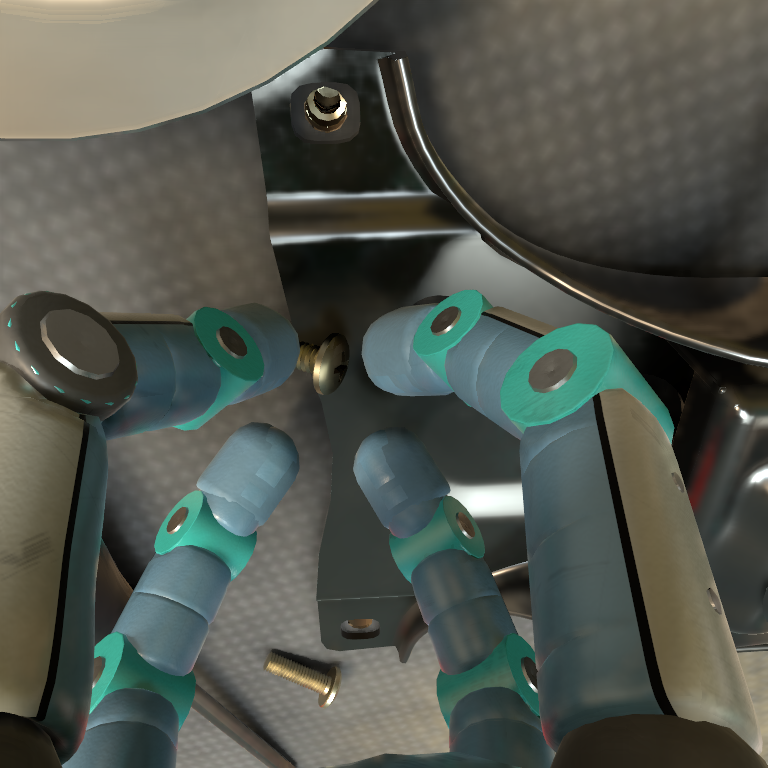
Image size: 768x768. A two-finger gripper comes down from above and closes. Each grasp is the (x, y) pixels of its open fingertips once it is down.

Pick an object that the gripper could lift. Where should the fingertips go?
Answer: [[293, 701], [321, 638]]

